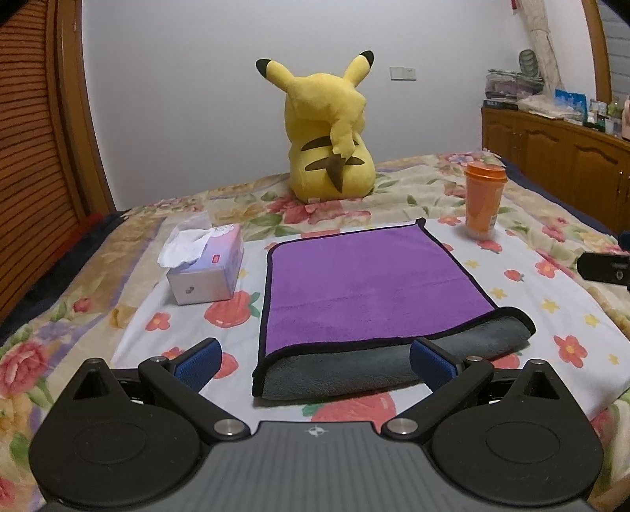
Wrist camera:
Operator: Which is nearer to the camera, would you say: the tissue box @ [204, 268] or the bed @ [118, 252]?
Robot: It looks like the tissue box is nearer.
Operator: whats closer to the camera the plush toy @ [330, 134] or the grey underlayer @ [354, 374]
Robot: The grey underlayer sits closer.
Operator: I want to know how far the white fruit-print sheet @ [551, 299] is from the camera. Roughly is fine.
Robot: 32 centimeters, roughly.
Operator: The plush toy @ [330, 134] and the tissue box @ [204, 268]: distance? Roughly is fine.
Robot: ~49 centimeters
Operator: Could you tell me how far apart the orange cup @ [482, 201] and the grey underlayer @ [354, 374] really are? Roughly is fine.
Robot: ~38 centimeters
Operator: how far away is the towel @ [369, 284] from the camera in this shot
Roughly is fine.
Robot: It's roughly 40 centimeters from the lens.
